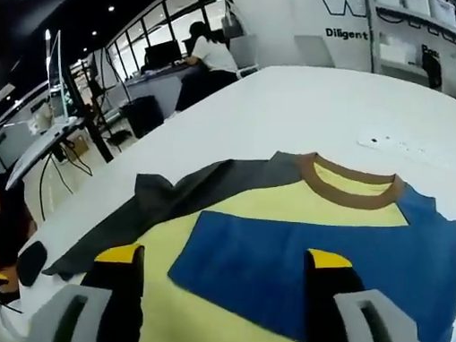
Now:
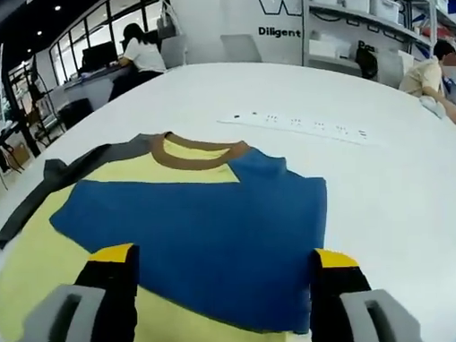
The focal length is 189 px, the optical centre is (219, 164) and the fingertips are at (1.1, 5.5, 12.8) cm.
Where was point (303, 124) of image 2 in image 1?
[428, 156]
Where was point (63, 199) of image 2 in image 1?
[180, 239]
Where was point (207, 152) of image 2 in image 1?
[367, 186]
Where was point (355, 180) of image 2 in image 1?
out of view
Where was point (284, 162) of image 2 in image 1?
[434, 203]
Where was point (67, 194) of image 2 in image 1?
[187, 232]
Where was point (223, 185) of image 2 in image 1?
[395, 230]
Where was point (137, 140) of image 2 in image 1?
[278, 160]
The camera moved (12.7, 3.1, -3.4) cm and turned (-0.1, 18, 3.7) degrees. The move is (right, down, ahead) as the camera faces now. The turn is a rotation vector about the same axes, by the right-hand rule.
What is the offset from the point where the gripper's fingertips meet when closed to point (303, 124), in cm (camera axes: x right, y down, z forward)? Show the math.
Match in image 1: (428, 156)
Lens distortion: too large to triangulate
Depth by eye ≈ 28.3 cm
Right of the camera ≈ 13.8 cm
Down from the camera ≈ -6.5 cm
Offset = (right, down, depth) − fingertips = (13.8, -6.5, 28.3) − (1.1, 5.5, 12.8) = (12.7, -12.0, 15.5) cm
If I closed now, would that point be between the fingertips? no
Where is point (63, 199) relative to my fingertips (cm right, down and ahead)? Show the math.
Match in image 1: (180, 239)
Lens distortion: too large to triangulate
Depth by eye ≈ 19.8 cm
Right of the camera ≈ -22.2 cm
Down from the camera ≈ 5.0 cm
Offset = (right, down, depth) − fingertips = (-22.2, 5.0, 19.8) − (1.1, 5.5, 12.8) = (-23.3, -0.5, 7.0) cm
If I closed now, would that point be between the fingertips? no
